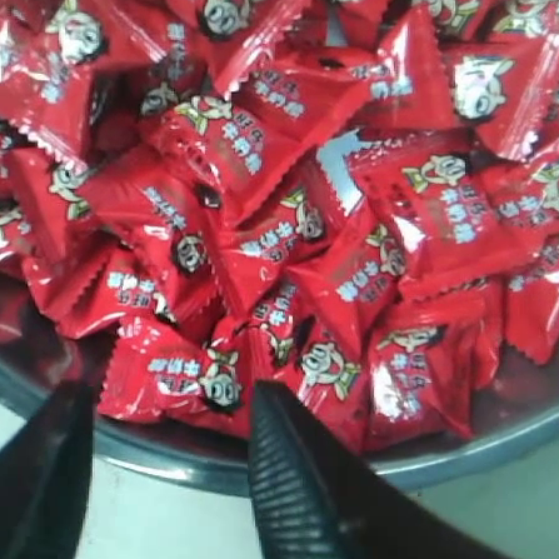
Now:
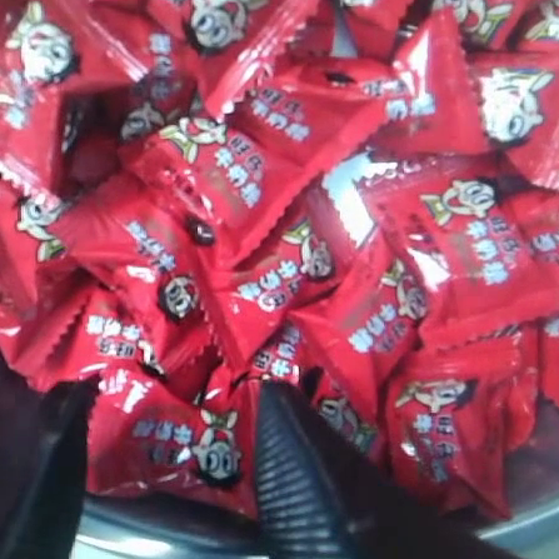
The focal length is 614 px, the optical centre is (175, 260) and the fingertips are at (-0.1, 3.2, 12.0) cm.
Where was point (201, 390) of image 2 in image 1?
[207, 336]
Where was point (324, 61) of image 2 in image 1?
[318, 50]
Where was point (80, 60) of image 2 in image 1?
[109, 43]
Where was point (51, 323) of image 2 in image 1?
[76, 277]
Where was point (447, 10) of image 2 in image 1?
[423, 5]
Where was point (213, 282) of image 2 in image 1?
[219, 240]
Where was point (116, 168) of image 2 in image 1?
[136, 140]
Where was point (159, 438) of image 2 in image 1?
[171, 372]
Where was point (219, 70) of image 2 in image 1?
[227, 54]
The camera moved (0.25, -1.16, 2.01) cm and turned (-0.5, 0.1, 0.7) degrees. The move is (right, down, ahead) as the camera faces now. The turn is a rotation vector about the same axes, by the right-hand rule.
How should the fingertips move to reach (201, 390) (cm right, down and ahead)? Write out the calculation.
Same point in image 1: (207, 336)
Lens distortion: small
Corrected for the turn = (207, 336) rotated by (0.5, -0.1, -0.7) degrees = (207, 330)
Parallax in y = 330 − 390 = -60 px
Pixels from centre = 330 − 260 = 70 px
Depth = (focal length × move down − pixels from centre × move ahead) ÷ parallax = (614 × (-1.16) − 70 × 2.01) ÷ (-60) = (-712.24 − 140.7) ÷ (-60) = -852.94 ÷ (-60) = 14.2 cm
Right of the camera = (x − centre x) × depth ÷ focal length = (201 − 175) × 14.2 ÷ 614 = 0.6 cm
Down from the camera = (y − centre y) × depth ÷ focal length = (390 − 260) × 14.2 ÷ 614 = 3.0 cm
Offset = (right, down, depth) − fingertips = (0.6, 3.0, 14.2) − (-0.1, 3.2, 12.0) = (0.7, -0.2, 2.2) cm
If I closed now, would that point be between the fingertips? no
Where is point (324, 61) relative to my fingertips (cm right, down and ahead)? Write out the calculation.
Same point in image 1: (318, 50)
Lens distortion: small
Corrected for the turn = (318, 50) rotated by (0.5, -0.1, -0.7) degrees = (315, 42)
Parallax in y = 42 − 61 = -19 px
Pixels from centre = 42 − 260 = -218 px
Depth = (focal length × move down − pixels from centre × move ahead) ÷ parallax = (614 × (-1.16) − (-218) × 2.01) ÷ (-19) = (-712.24 − (-438.18)) ÷ (-19) = -274.06 ÷ (-19) = 14.4 cm
Right of the camera = (x − centre x) × depth ÷ focal length = (324 − 175) × 14.4 ÷ 614 = 3.5 cm
Down from the camera = (y − centre y) × depth ÷ focal length = (61 − 260) × 14.4 ÷ 614 = -4.7 cm
Offset = (right, down, depth) − fingertips = (3.5, -4.7, 14.4) − (-0.1, 3.2, 12.0) = (3.6, -7.9, 2.4) cm
If I closed now, would that point be between the fingertips? no
